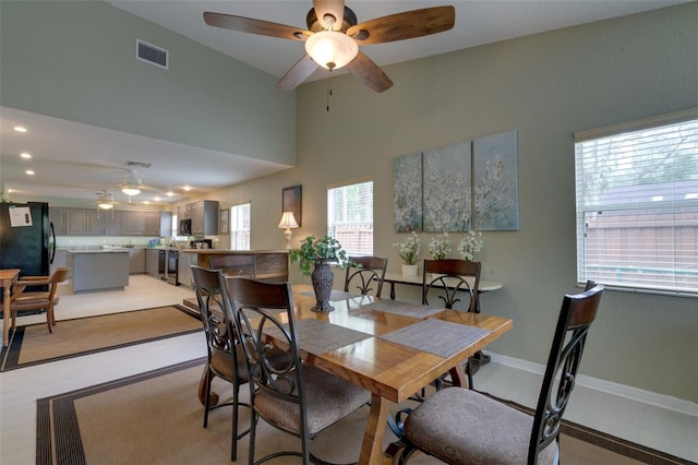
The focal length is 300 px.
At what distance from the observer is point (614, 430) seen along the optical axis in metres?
1.90

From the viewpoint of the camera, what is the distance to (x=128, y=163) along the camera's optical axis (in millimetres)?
4898

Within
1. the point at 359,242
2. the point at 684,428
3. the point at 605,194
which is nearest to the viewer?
the point at 684,428

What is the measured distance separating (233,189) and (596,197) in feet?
21.6

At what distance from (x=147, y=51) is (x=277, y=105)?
1877 mm

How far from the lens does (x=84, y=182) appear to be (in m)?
6.50

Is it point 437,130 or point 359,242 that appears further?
point 359,242

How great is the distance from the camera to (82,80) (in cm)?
320

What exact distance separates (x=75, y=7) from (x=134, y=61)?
2.05 feet

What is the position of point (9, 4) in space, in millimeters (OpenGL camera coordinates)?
(-3183, 2130, -2793)

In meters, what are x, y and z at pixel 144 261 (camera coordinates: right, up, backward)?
(-6.59, -0.93, -9.60)

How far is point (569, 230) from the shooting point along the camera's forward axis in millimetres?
2551

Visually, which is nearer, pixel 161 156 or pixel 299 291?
pixel 299 291

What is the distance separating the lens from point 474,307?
2125 mm

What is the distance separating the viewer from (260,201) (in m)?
6.16

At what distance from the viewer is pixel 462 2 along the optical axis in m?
2.46

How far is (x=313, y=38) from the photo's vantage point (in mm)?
1811

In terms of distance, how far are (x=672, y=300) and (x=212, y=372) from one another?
3255 millimetres

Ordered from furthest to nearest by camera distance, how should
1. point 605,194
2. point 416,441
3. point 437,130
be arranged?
point 437,130, point 605,194, point 416,441

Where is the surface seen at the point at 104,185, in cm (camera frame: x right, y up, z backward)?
(-558, 108, -679)

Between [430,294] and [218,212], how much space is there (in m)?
6.02

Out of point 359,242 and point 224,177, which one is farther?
point 224,177

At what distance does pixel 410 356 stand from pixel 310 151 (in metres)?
4.34
